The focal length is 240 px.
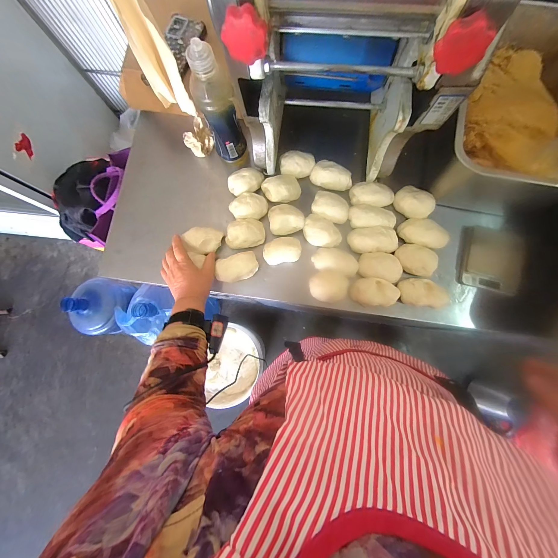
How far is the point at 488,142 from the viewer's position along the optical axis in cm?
38.6

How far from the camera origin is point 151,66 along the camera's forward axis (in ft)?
1.374

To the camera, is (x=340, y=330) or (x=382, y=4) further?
(x=340, y=330)

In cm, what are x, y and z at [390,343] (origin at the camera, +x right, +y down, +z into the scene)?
(59.0, 34.4, 125.3)

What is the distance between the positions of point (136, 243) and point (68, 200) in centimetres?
39.3

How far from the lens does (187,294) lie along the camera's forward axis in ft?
1.458

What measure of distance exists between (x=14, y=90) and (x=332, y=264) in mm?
1124

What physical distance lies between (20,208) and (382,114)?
1.704 m

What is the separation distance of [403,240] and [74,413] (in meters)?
1.795

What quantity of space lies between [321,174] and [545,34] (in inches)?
18.83

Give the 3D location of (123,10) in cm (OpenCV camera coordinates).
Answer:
(-23.2, -40.1, 35.3)

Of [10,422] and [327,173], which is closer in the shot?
[327,173]

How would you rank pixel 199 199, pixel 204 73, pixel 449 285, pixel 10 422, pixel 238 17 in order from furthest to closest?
pixel 10 422 > pixel 199 199 > pixel 449 285 > pixel 204 73 > pixel 238 17

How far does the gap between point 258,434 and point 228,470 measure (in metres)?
0.037

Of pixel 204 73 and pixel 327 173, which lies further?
pixel 327 173

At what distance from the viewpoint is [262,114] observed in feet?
1.229

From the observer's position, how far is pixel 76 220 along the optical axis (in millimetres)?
755

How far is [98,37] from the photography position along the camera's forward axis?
0.850 meters

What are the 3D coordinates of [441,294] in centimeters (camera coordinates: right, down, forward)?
(31.8, 3.0, 46.2)

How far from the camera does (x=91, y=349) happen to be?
1290mm

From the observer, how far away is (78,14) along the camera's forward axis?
2.551 feet

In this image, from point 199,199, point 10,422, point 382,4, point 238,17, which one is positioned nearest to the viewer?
point 238,17

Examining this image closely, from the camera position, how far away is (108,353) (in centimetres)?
130.4
